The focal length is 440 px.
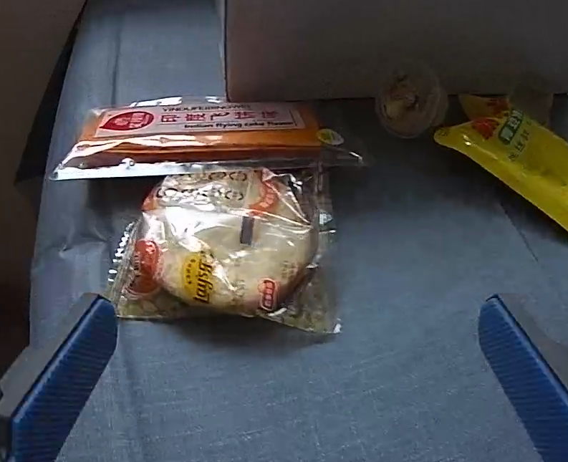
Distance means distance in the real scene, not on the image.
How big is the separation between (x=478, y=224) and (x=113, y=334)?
18.8 cm

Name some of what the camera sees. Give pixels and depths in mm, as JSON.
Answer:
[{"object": "yellow pouch", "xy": [538, 168], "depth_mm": 225}, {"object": "round bun packet", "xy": [230, 247], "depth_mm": 183}, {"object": "blue cloth-covered table", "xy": [381, 390], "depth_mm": 169}, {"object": "orange packet", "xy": [195, 129], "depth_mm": 218}, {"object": "white box", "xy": [410, 18], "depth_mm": 230}]

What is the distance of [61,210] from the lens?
21.0 centimetres

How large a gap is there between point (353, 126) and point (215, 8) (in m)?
0.182

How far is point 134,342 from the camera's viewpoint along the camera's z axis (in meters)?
0.174

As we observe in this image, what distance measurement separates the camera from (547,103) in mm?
287

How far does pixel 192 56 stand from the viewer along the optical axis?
0.977 feet

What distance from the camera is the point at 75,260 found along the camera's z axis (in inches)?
7.59

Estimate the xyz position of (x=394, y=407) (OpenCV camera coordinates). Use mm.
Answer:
(43, 73, 165)

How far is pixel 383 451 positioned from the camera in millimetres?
154

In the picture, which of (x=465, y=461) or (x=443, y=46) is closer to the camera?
(x=465, y=461)

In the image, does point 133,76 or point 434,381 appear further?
point 133,76

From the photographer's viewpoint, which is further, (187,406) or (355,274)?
(355,274)

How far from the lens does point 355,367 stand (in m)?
0.175

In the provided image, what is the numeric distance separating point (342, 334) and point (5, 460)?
5.69 inches

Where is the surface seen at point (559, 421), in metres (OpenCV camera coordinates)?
(0.053, 0.040, 0.070)

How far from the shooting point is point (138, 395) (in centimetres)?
16.1

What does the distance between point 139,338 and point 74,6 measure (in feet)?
1.214
